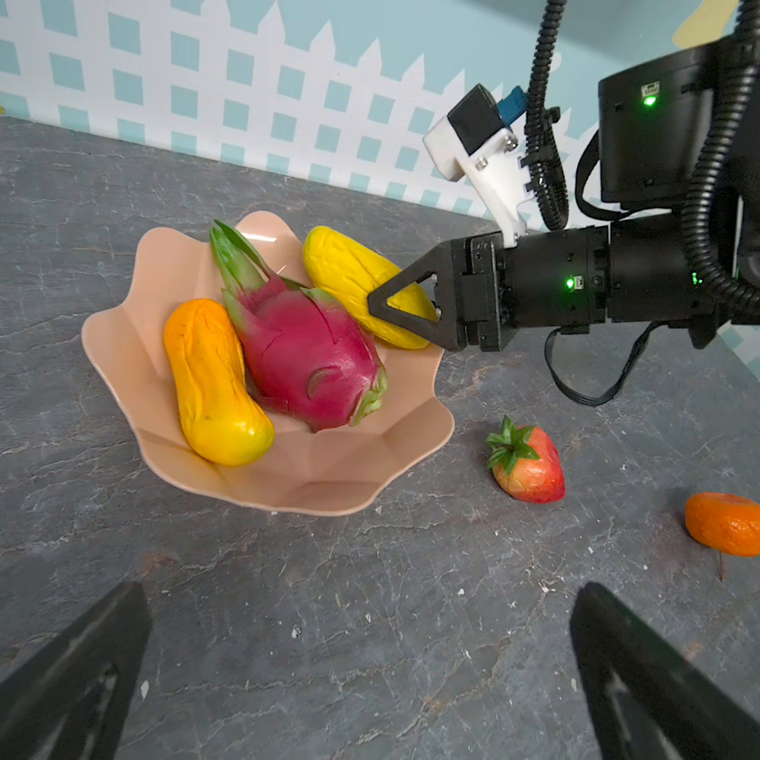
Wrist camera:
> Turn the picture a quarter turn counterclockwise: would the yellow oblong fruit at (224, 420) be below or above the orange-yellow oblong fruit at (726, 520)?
below
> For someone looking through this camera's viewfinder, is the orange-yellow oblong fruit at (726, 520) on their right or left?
right
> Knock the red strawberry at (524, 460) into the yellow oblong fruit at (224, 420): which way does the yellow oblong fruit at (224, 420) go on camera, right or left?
left
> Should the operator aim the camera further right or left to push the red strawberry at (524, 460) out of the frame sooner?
left
